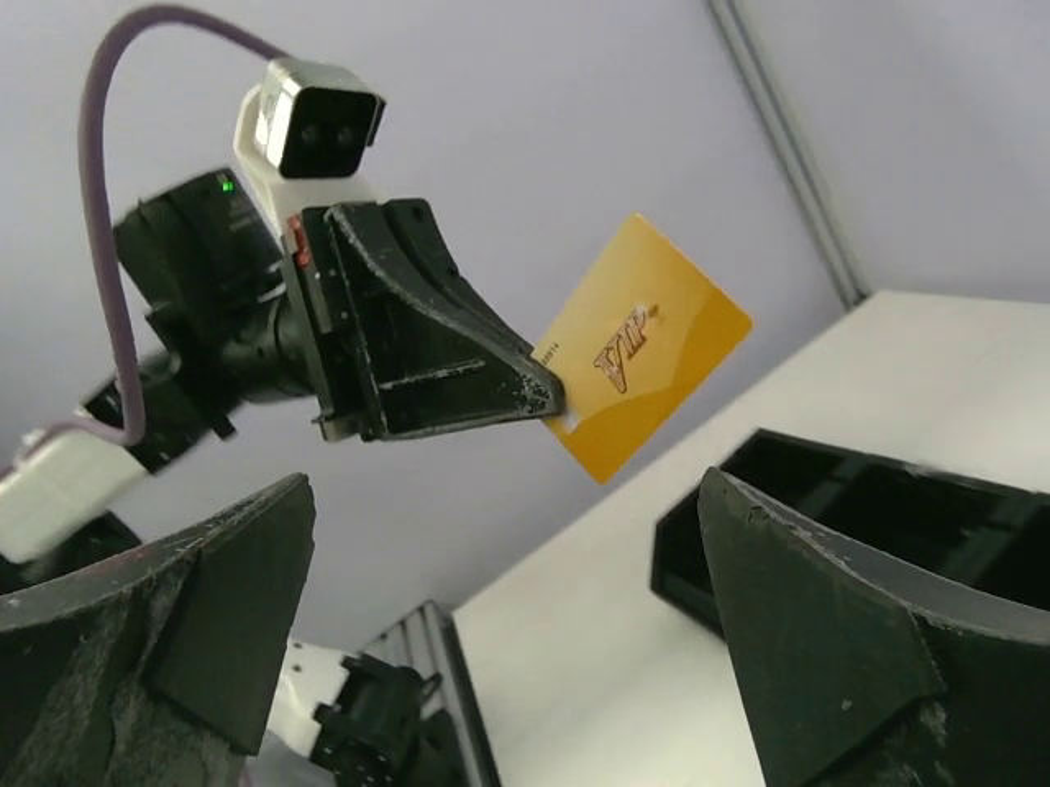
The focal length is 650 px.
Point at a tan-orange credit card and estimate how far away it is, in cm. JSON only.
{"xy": [647, 327], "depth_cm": 21.2}
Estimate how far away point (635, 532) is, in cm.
72.7
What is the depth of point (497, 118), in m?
0.753
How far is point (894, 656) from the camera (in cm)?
7.4
